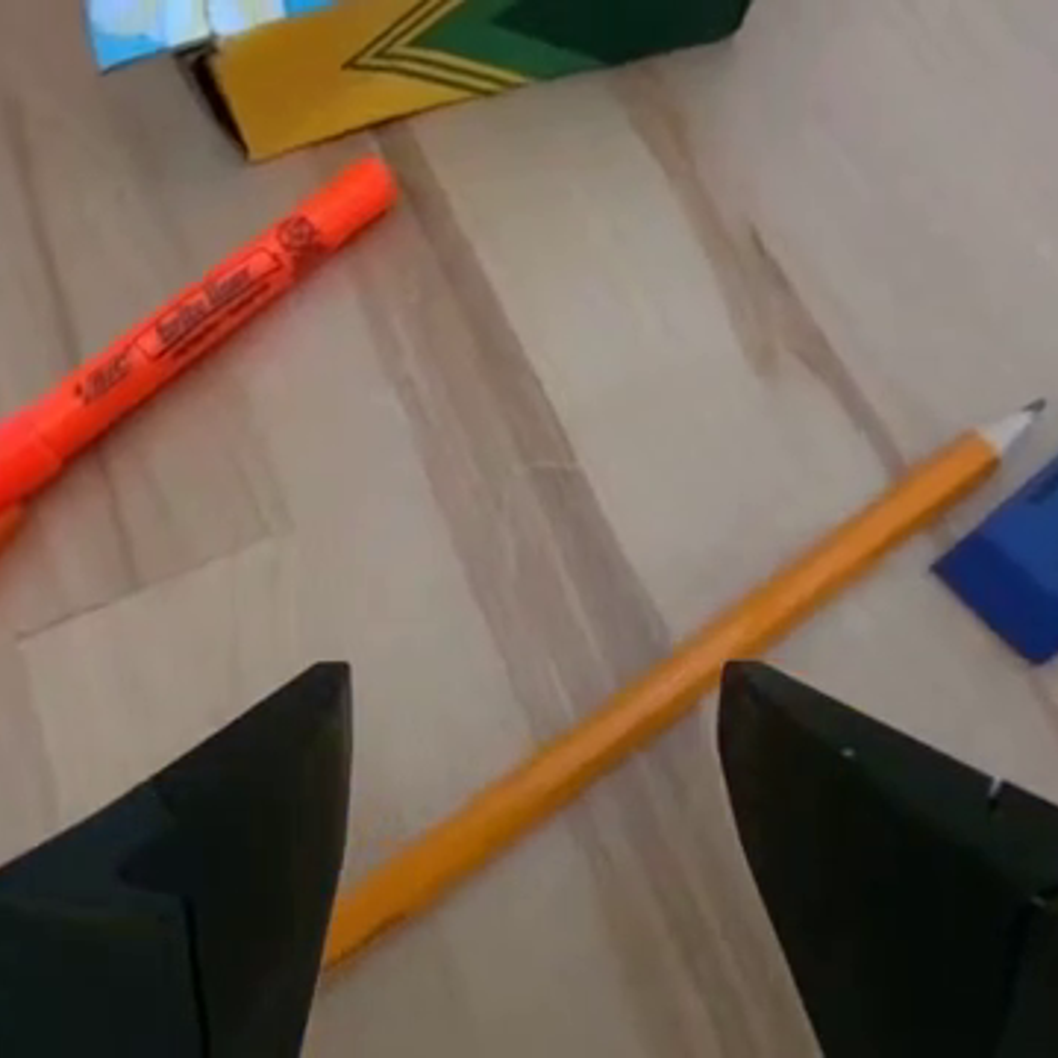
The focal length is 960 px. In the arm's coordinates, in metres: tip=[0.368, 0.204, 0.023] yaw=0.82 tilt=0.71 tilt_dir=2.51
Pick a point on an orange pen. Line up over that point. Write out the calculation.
Orange pen: at (60, 427)
Going straight down, the gripper lands at: (533, 731)
Error right in the picture ≈ -0.074 m
Error up in the picture ≈ 0.047 m
Picture right, in the arm's axes = (cos(yaw), sin(yaw)) = (cos(0.82), sin(0.82)) = (0.682, 0.731)
Picture up, in the arm's axes = (-sin(yaw), cos(yaw)) = (-0.731, 0.682)
Move = error right * picture right + error up * picture up = -0.074 * (0.682, 0.731) + 0.047 * (-0.731, 0.682) = (-0.085, -0.022) m
New position = tip + move = (0.368, 0.204) + (-0.085, -0.022) = (0.283, 0.182) m
Length of the move = sqrt((-0.085)^2 + (-0.022)^2) = 0.088 m
Lined up before moving (within 0.02 m)? 0.088 >= 0.02, so no
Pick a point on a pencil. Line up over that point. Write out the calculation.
Pencil: at (674, 692)
Going straight down, the gripper lands at: (533, 731)
Error right in the picture ≈ 0.021 m
Error up in the picture ≈ 0.005 m
Picture right, in the arm's axes = (cos(yaw), sin(yaw)) = (cos(0.82), sin(0.82)) = (0.682, 0.731)
Picture up, in the arm's axes = (-sin(yaw), cos(yaw)) = (-0.731, 0.682)
Move = error right * picture right + error up * picture up = 0.021 * (0.682, 0.731) + 0.005 * (-0.731, 0.682) = (0.011, 0.019) m
New position = tip + move = (0.368, 0.204) + (0.011, 0.019) = (0.379, 0.223) m
Length of the move = sqrt(0.011^2 + 0.019^2) = 0.022 m
Lined up before moving (within 0.02 m)? 0.022 >= 0.02, so no
